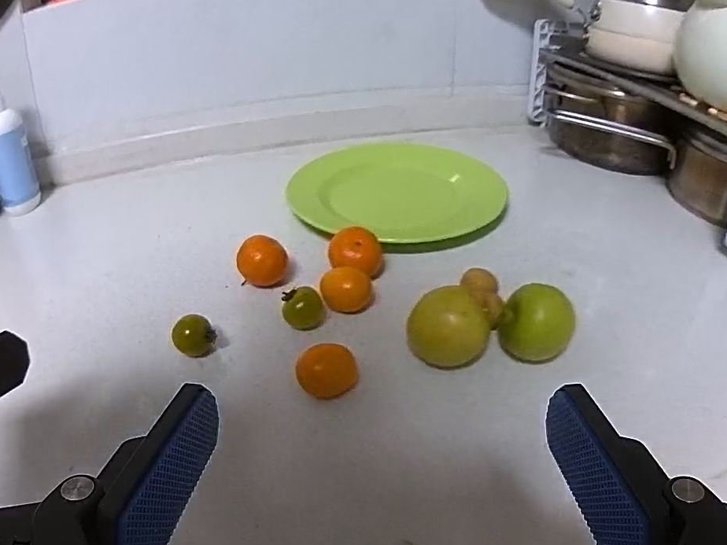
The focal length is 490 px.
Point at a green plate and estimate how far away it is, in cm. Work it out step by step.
Pixel: (407, 192)
Edge pixels: (286, 193), (507, 193)
Apparent span = 507 − 286 = 221 px
Actual span ≈ 21.7 cm
Depth = focal length × actual span / apparent span = 490 × 21.7 / 221 = 48.1 cm
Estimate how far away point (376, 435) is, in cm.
25.6
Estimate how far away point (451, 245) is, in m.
0.420
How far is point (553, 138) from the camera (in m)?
0.637
